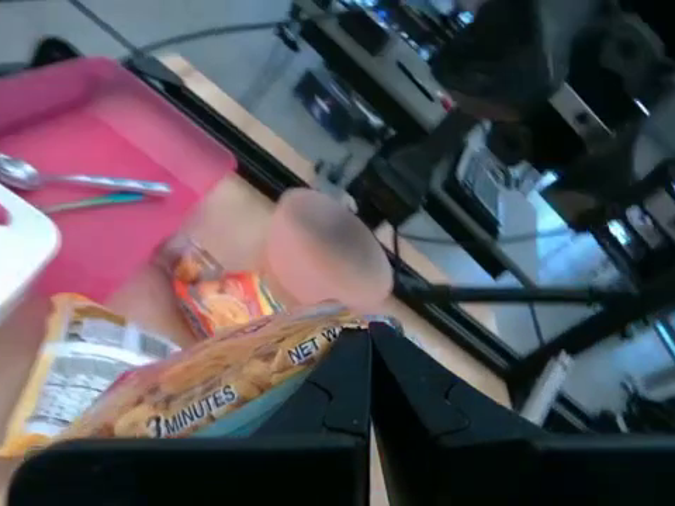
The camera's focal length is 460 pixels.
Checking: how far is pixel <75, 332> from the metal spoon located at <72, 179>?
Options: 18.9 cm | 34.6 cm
18.9 cm
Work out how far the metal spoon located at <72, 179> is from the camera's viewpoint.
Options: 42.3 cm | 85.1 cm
42.3 cm
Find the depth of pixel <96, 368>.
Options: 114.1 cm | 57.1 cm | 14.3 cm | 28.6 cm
28.6 cm
